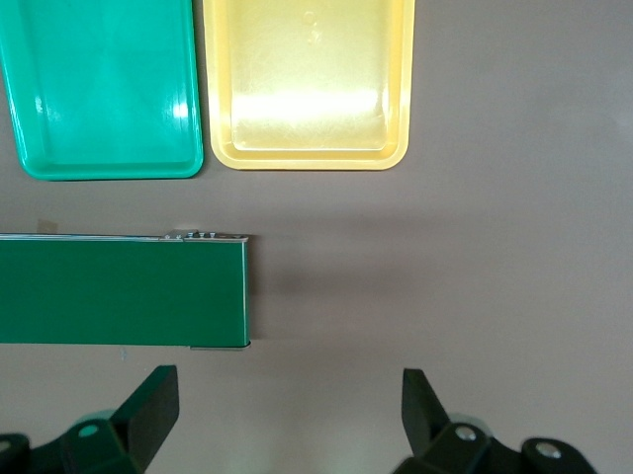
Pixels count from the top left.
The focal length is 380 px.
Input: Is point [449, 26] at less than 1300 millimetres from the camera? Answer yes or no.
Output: Yes
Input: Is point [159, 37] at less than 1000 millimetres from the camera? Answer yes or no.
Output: Yes
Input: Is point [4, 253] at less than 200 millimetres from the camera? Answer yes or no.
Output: No
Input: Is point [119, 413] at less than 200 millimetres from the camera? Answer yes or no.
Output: Yes
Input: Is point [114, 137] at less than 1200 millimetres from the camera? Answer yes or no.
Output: Yes
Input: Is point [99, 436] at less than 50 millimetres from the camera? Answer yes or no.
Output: No
